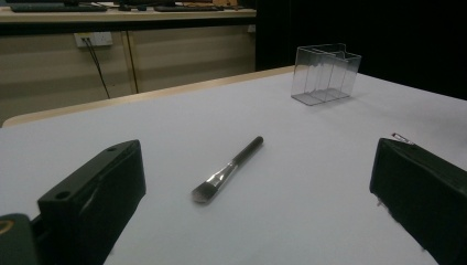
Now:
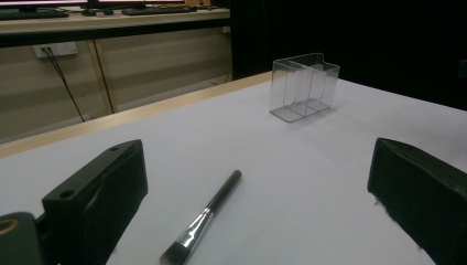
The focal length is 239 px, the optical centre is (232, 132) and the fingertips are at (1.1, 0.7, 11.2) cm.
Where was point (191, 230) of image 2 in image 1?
[219, 175]
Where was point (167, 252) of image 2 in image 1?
[199, 187]
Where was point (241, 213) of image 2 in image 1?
[262, 169]
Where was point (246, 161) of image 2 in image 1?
[267, 132]
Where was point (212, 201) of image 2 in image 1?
[236, 156]
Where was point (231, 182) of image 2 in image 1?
[254, 145]
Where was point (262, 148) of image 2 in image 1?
[283, 124]
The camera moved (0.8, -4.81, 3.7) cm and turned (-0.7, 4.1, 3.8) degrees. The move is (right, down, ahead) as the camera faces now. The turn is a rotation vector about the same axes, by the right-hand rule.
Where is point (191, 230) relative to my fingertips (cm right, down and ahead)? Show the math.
Match in image 1: (219, 175)
Lens distortion: small
Corrected for the turn = (219, 175) rotated by (0.7, -4.1, -3.8) degrees = (205, 174)
Parallax in y = 174 − 230 = -56 px
Pixels from centre = 174 − 132 = 42 px
Depth = (focal length × move down − pixels from centre × move ahead) / parallax = (239 × (-4.81) − 42 × 3.7) / (-56) = (-1149.59 − 155.4) / (-56) = -1304.99 / (-56) = 23.3 cm
Right of the camera = (x − centre x) × depth / focal length = (191 − 232) × 23.3 / 239 = -4.0 cm
Down from the camera = (y − centre y) × depth / focal length = (230 − 132) × 23.3 / 239 = 9.6 cm
Offset = (right, down, depth) − fingertips = (-4.0, 9.6, 23.3) − (1.1, 0.7, 11.2) = (-5.1, 8.9, 12.1) cm
If I closed now, would that point be between the fingertips? no
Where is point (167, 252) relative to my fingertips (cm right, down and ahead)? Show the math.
Match in image 1: (199, 187)
Lens distortion: small
Corrected for the turn = (199, 187) rotated by (0.7, -4.1, -3.8) degrees = (185, 187)
Parallax in y = 187 − 252 = -65 px
Pixels from centre = 187 − 132 = 55 px
Depth = (focal length × move down − pixels from centre × move ahead) / parallax = (239 × (-4.81) − 55 × 3.7) / (-65) = (-1149.59 − 203.5) / (-65) = -1353.09 / (-65) = 20.8 cm
Right of the camera = (x − centre x) × depth / focal length = (167 − 232) × 20.8 / 239 = -5.7 cm
Down from the camera = (y − centre y) × depth / focal length = (252 − 132) × 20.8 / 239 = 10.4 cm
Offset = (right, down, depth) − fingertips = (-5.7, 10.4, 20.8) − (1.1, 0.7, 11.2) = (-6.8, 9.7, 9.6) cm
If I closed now, would that point be between the fingertips? no
